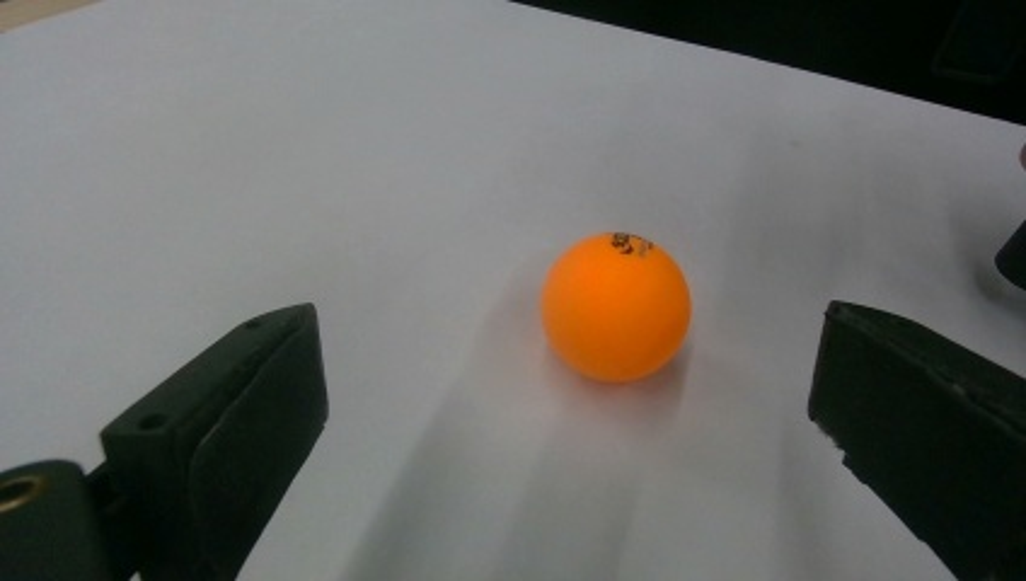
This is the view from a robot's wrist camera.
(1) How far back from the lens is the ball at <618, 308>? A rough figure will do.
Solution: about 13 centimetres
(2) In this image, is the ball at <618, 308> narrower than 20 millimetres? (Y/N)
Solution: N
